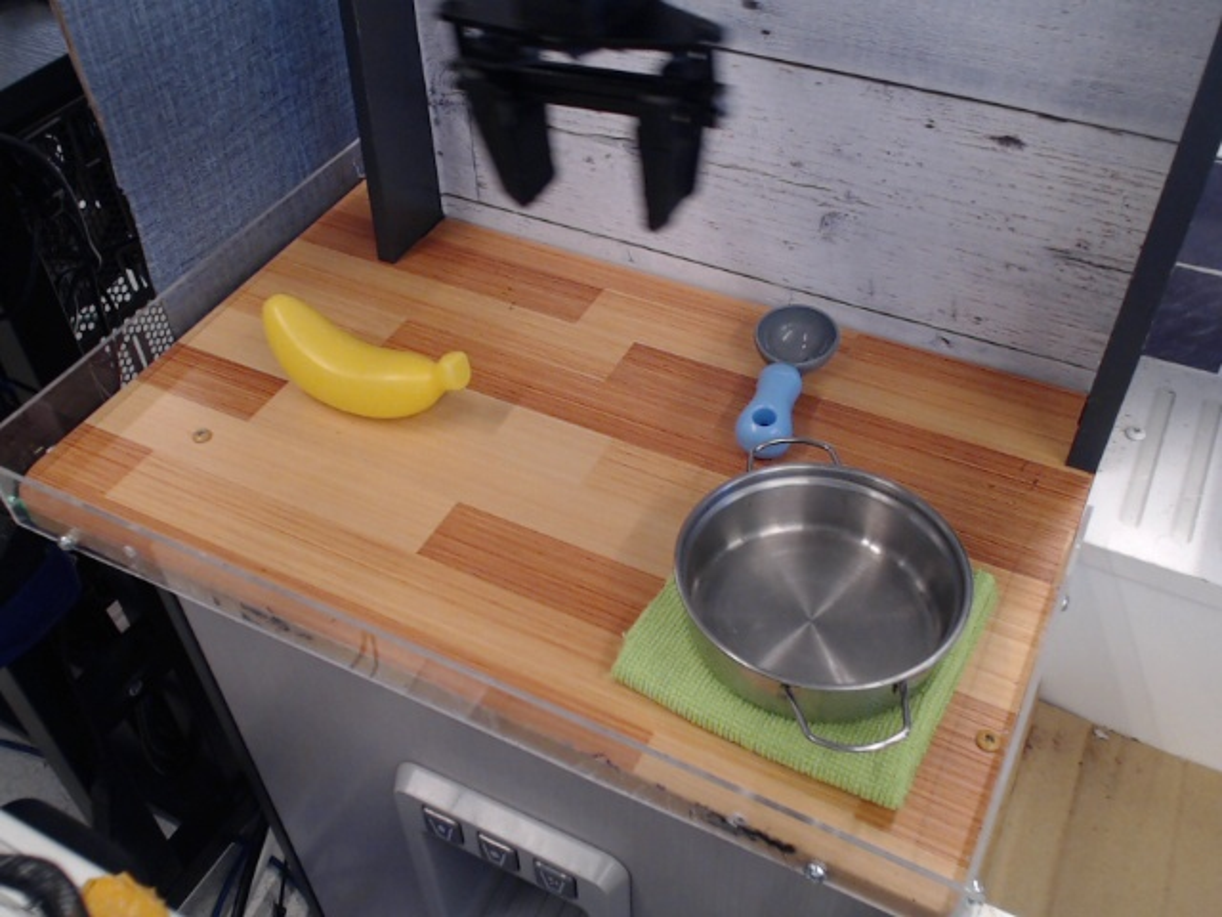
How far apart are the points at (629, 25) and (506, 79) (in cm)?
5.1
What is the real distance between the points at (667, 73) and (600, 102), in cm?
2.9
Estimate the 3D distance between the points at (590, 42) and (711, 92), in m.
0.04
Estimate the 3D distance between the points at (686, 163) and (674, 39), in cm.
5.3
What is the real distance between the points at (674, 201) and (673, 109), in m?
0.04
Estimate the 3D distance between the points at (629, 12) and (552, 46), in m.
0.03
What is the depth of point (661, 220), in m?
0.39
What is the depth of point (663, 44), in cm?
35.0
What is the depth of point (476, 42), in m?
0.39
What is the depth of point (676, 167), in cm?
37.3
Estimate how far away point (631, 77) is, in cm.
37.5
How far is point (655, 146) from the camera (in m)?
0.37
